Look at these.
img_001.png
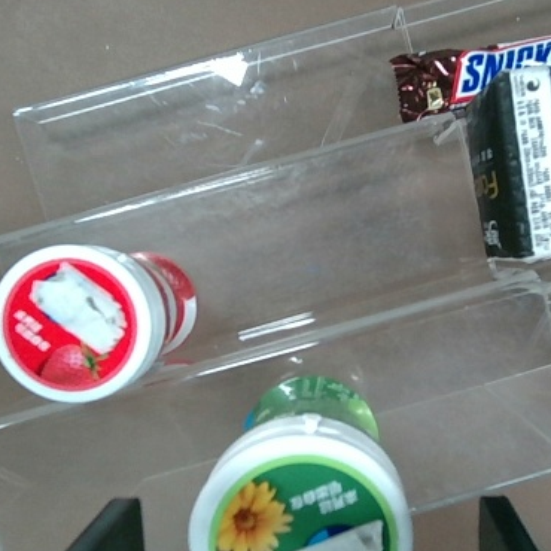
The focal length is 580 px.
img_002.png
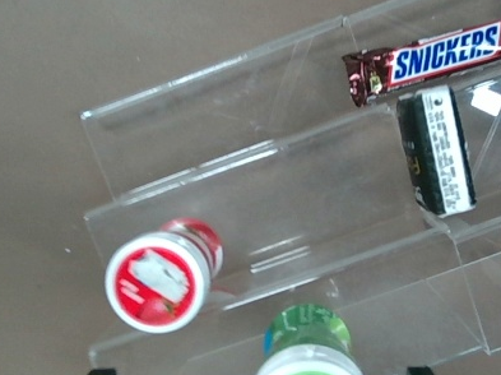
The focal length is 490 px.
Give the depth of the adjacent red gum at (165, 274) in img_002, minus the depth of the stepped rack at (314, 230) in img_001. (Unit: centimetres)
-9.3 cm
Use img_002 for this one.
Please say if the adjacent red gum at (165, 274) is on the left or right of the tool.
left
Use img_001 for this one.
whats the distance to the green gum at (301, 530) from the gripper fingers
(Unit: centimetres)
1.8 cm
